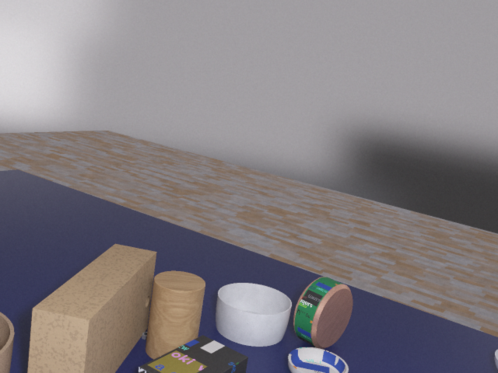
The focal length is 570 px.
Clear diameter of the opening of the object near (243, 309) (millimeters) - 92 millimetres
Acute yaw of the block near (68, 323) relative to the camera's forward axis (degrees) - 6 degrees
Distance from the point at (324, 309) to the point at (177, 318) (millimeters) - 179 millimetres
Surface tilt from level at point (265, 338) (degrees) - 82 degrees
